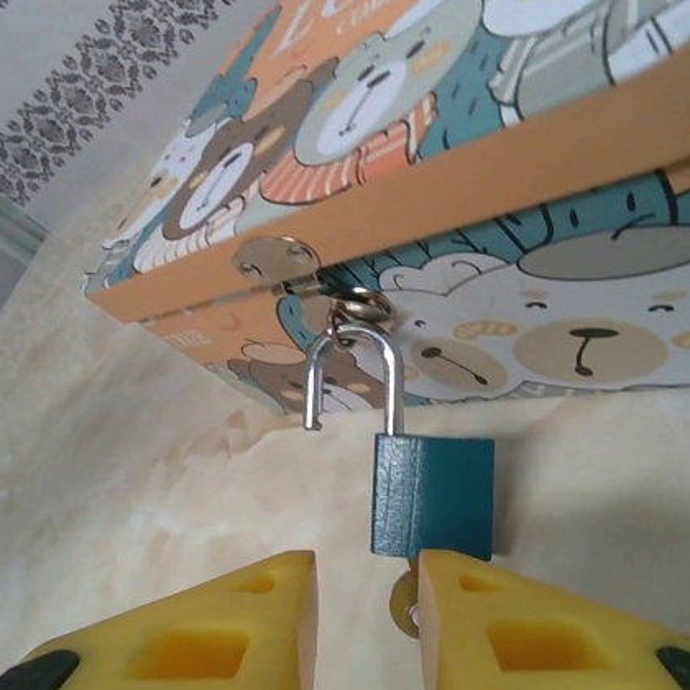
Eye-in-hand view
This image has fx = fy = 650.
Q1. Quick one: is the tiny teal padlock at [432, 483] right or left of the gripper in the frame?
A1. right

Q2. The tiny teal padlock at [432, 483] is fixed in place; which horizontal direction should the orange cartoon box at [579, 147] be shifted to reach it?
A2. left

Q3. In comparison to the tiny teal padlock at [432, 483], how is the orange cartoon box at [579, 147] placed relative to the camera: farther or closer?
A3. closer

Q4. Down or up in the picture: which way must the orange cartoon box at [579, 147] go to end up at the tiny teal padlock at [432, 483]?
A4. down

